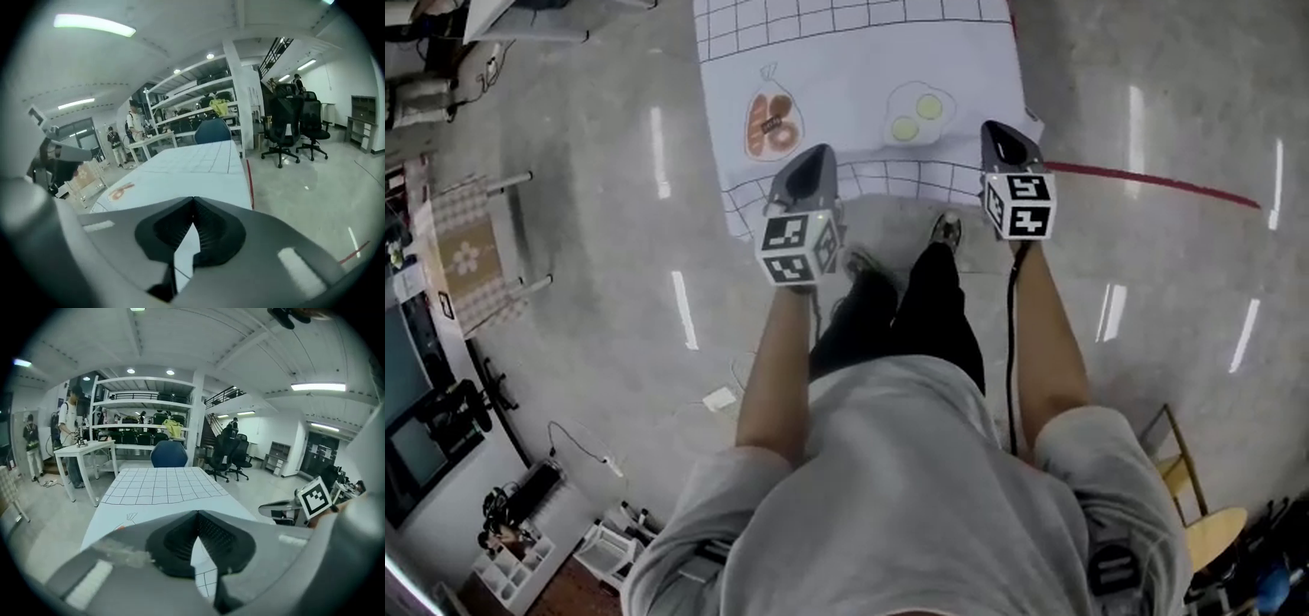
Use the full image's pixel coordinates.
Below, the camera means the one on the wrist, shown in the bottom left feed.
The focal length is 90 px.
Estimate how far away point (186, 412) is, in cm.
190.6
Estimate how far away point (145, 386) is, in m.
1.34
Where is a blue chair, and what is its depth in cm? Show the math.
Position in the image: (169, 455)
Opposite edges: (150, 453), (185, 452)
Size in pixels = √((185 - 150)² + (453 - 452)²) = 35 px
True size ≈ 41.5 cm
Distance from the camera = focal length · true size / size in pixels = 90 · 41.5 / 35 = 106.7 cm
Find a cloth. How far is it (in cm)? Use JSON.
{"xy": [174, 428], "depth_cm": 146.0}
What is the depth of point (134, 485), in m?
0.43
